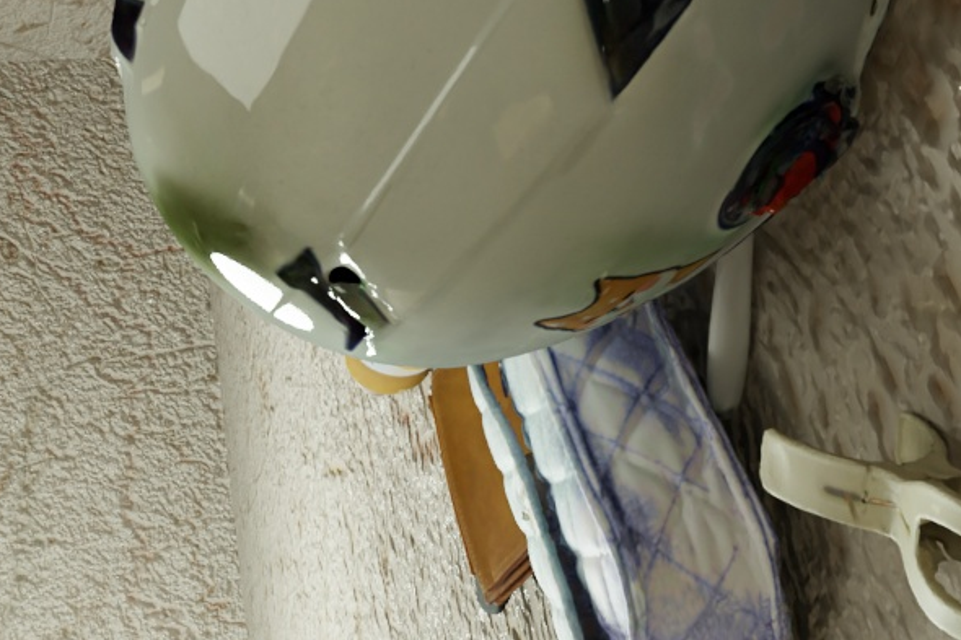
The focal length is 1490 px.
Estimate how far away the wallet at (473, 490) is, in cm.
77.3
